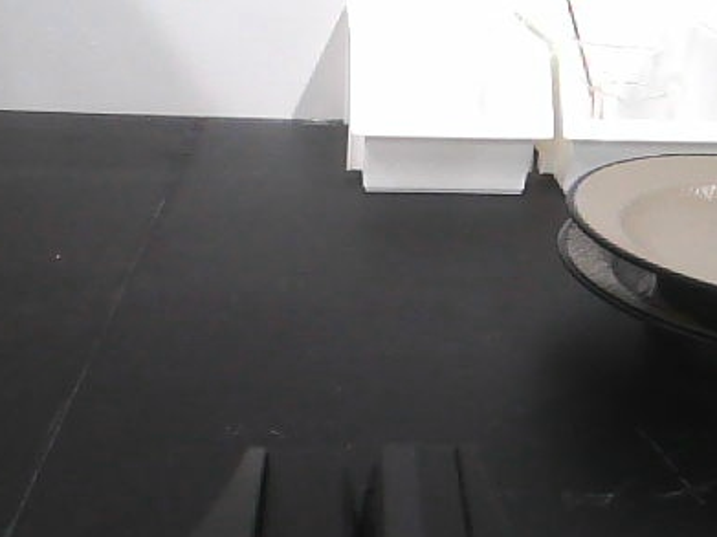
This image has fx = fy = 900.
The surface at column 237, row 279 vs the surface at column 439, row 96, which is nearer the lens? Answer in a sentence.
The surface at column 237, row 279 is nearer the lens.
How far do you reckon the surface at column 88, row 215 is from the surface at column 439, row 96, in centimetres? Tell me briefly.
Somewhere around 37.7 cm.
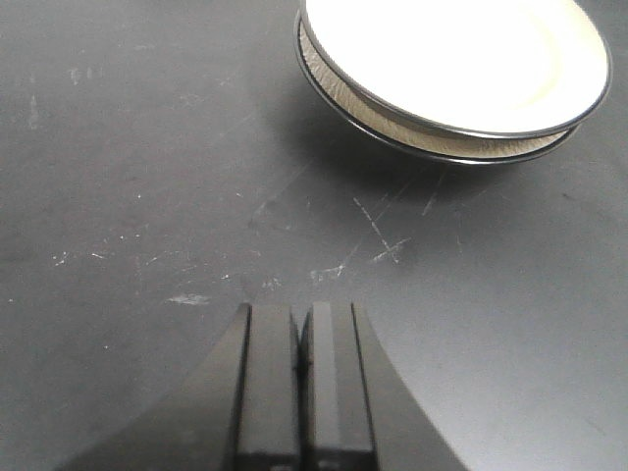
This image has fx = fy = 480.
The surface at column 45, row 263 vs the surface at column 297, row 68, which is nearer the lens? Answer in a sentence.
The surface at column 45, row 263 is nearer the lens.
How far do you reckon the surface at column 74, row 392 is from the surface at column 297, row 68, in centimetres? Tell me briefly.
Somewhere around 30.3 cm.
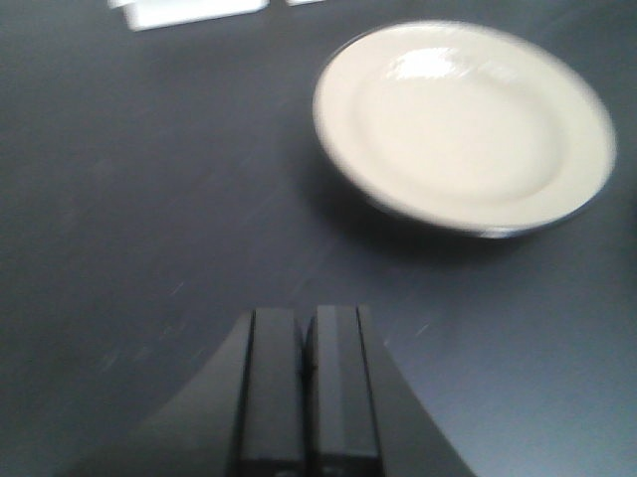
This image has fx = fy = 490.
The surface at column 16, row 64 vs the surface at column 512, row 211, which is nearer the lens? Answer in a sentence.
The surface at column 512, row 211 is nearer the lens.
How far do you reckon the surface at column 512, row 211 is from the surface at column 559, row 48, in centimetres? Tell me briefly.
Somewhere around 28.5 cm.
